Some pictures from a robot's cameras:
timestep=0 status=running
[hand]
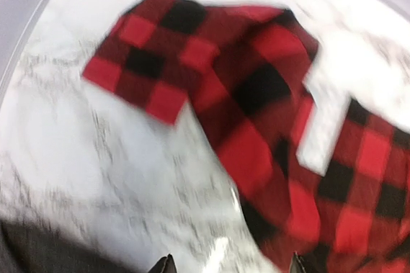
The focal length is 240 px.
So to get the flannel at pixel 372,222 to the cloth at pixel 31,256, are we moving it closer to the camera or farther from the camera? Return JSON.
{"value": "closer"}
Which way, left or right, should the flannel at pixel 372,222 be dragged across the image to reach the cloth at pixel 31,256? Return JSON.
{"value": "left"}
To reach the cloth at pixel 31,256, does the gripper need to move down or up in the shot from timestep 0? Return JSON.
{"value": "down"}
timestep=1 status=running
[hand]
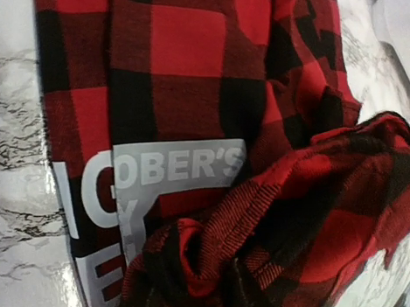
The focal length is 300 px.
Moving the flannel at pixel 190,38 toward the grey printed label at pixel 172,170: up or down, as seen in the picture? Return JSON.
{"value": "down"}
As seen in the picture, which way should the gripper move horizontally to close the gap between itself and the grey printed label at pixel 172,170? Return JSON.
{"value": "left"}
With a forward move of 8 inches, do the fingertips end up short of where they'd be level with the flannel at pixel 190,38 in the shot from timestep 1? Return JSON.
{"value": false}
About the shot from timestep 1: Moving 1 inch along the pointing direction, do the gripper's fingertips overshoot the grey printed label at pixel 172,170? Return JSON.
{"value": false}
